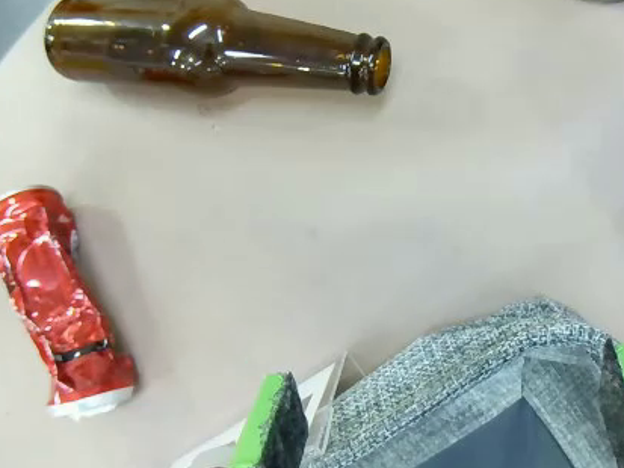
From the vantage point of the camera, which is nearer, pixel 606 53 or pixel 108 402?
pixel 606 53

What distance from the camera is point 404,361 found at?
179mm

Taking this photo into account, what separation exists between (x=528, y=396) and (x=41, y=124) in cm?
32.6

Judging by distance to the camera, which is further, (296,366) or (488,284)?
(296,366)

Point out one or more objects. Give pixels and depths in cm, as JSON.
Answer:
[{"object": "red can", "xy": [56, 319], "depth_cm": 26.3}]

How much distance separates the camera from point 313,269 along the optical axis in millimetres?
258

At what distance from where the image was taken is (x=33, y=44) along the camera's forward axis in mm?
340

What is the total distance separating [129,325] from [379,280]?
0.470ft

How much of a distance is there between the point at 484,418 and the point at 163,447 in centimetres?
17.2

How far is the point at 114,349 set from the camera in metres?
0.278

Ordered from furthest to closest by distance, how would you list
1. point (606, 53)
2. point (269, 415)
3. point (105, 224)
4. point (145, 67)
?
point (105, 224)
point (145, 67)
point (606, 53)
point (269, 415)

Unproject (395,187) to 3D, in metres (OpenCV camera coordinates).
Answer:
(0.038, -0.021, 0.248)

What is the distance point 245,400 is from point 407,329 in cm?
9.0

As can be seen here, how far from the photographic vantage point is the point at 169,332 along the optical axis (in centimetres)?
28.2

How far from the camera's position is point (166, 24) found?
238 mm

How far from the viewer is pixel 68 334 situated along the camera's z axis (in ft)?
0.860

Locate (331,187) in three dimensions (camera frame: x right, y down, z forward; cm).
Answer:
(0.9, -2.2, 25.8)

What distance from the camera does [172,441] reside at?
0.278 metres
